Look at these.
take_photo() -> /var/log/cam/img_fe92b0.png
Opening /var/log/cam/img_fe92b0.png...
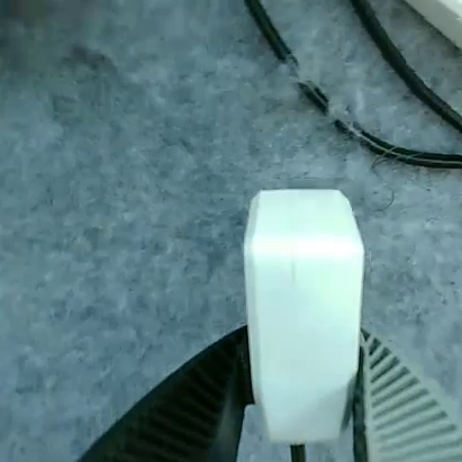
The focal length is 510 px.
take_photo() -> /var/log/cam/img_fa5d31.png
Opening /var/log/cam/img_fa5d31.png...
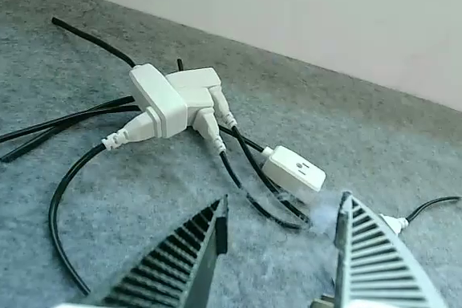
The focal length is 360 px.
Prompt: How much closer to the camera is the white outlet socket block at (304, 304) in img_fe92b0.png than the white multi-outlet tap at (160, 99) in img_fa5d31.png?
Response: 14.8 centimeters.

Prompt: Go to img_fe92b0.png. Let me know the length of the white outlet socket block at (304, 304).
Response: 5.9 centimeters.

